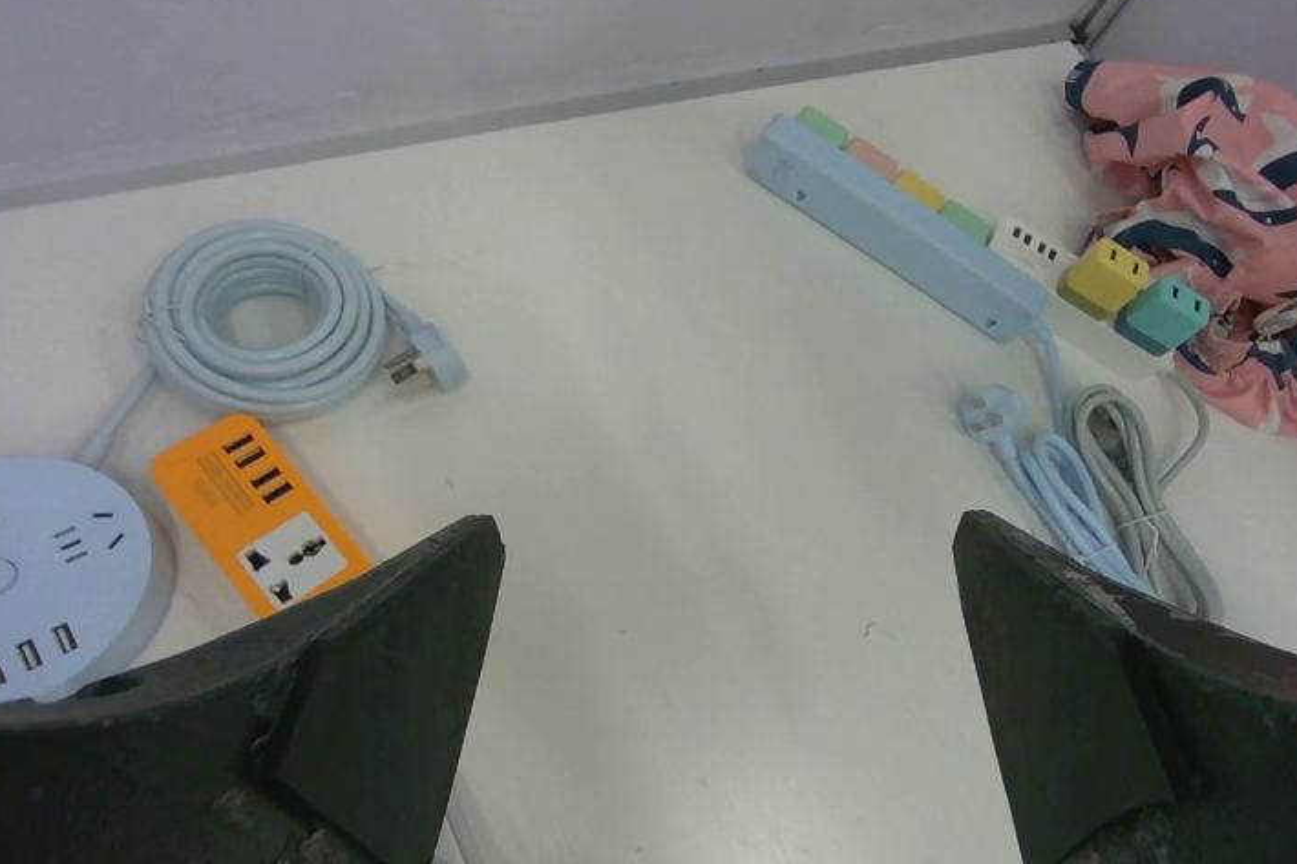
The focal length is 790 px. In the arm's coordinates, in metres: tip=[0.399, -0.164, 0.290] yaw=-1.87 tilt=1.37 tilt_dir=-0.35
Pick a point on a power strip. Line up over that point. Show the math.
Power strip: pixel (232, 484)
Spot straight below the gripper: (592, 718)
Gap right in the image ≈ -0.174 m
Gap up in the image ≈ 0.092 m
Image right, in the arm's axes = (cos(yaw), sin(yaw)) = (cos(-1.87), sin(-1.87)) = (-0.295, -0.956)
Image up, in the arm's axes = (-sin(yaw), cos(yaw)) = (0.956, -0.295)
Move = gap right · image right + gap up · image up = -0.174 · (-0.295, -0.956) + 0.092 · (0.956, -0.295) = (0.139, 0.139) m
New position = tip + move = (0.399, -0.164) + (0.139, 0.139) = (0.538, -0.025) m
Distance to move = √(0.139² + 0.139²) = 0.197 m
Lined up before moving (within 0.02 m)? 0.197 ≥ 0.02, so no
